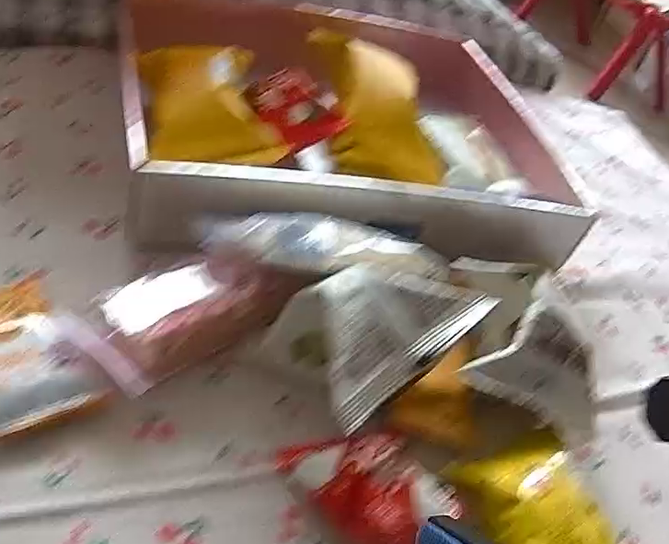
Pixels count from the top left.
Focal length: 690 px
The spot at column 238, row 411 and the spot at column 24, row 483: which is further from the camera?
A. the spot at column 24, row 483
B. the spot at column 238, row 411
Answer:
B.
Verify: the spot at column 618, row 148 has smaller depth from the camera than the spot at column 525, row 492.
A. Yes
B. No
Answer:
B.
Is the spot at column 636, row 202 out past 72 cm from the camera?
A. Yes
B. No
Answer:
B.
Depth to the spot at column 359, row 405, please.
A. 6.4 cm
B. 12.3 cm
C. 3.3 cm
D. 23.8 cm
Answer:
D.
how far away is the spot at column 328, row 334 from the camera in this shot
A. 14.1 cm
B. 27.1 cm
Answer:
B.
